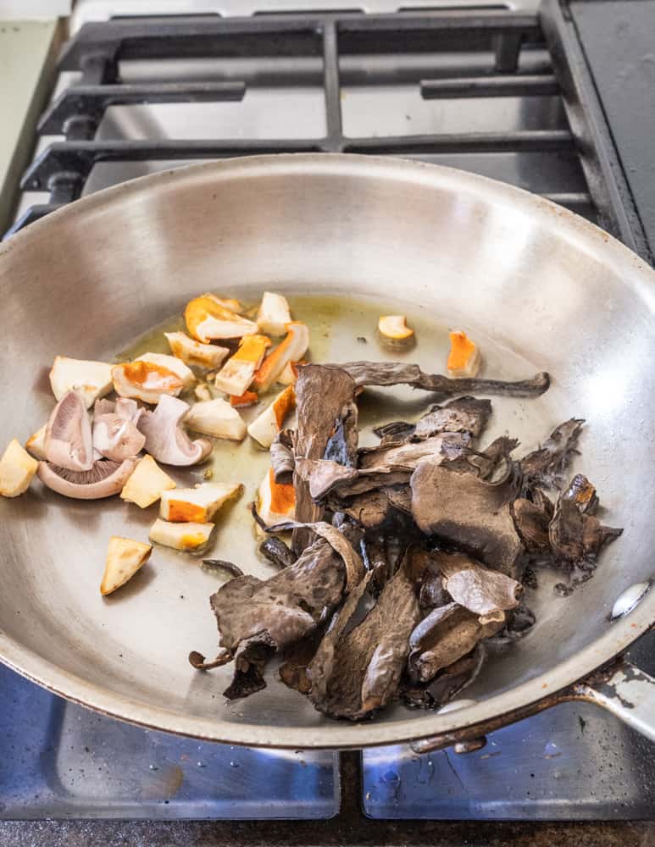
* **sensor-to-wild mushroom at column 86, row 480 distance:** 55 centimeters
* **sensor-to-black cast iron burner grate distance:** 77 centimeters
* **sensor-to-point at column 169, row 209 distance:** 62 centimeters
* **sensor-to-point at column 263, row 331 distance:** 61 centimeters
